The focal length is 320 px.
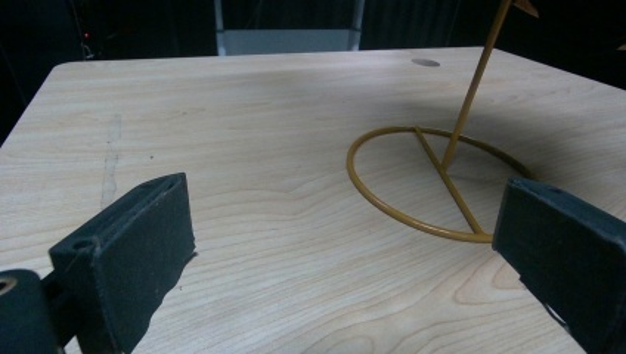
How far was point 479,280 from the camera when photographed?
0.181 m

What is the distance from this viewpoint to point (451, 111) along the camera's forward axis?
1.271 feet

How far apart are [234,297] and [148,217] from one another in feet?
0.349

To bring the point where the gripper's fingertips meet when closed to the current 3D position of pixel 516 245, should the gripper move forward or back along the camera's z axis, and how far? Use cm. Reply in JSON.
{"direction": "back", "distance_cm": 2.9}

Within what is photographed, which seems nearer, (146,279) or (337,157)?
(146,279)

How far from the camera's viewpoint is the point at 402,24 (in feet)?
5.729

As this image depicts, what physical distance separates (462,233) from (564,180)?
14.3cm

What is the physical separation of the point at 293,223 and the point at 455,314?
106 millimetres

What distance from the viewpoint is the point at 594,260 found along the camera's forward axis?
0.212ft

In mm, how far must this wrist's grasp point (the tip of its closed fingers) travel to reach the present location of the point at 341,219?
106

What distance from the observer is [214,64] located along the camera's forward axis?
47.3cm

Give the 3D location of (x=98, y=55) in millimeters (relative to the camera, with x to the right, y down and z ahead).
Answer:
(-1069, -608, 1581)

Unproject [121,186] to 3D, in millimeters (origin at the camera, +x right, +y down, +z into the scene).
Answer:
(-137, 7, 229)

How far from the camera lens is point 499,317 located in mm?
162

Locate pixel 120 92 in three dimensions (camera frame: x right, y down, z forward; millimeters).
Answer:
(-222, -98, 366)

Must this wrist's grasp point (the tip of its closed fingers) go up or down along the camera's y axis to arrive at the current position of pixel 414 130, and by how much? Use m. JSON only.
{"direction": "up", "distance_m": 0.057}

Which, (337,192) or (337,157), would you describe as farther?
(337,157)

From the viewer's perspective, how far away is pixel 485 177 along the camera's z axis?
270 mm

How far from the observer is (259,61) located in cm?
49.8

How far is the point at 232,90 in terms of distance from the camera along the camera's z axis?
393 millimetres

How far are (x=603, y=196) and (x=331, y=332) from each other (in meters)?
0.257

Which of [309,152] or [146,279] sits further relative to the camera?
[309,152]

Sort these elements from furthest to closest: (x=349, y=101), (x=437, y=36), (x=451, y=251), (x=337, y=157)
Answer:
(x=437, y=36) > (x=349, y=101) > (x=337, y=157) > (x=451, y=251)

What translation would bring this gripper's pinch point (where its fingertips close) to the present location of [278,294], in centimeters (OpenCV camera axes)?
(-2.8, 5.3, 5.3)

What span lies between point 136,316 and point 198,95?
13.65 inches

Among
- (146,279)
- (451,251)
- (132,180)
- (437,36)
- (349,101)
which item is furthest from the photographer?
(437,36)
